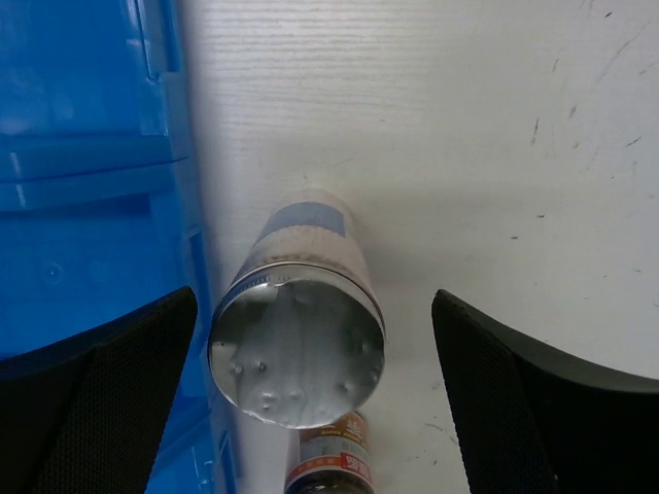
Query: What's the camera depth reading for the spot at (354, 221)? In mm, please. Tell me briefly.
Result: Approximately 266 mm.
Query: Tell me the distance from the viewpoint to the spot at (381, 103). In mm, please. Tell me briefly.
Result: Its depth is about 243 mm.
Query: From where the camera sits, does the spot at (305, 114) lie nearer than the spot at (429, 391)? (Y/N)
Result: Y.
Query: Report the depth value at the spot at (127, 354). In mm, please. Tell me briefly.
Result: About 98 mm from the camera.
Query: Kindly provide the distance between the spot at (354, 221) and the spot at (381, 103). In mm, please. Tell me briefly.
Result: About 75 mm, straight-line.
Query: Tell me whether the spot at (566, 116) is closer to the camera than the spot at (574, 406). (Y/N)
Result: N.
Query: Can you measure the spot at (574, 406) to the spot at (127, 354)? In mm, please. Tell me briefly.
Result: I'd say 95 mm.
